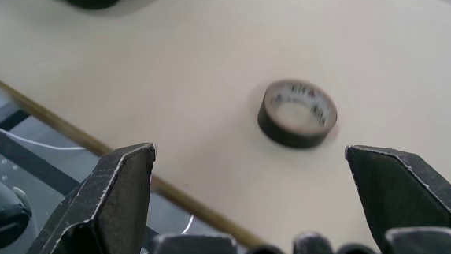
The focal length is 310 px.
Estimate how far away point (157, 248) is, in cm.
5.1
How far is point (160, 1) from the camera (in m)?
0.294
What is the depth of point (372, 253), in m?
0.051
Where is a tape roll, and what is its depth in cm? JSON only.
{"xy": [298, 113], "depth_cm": 21.7}
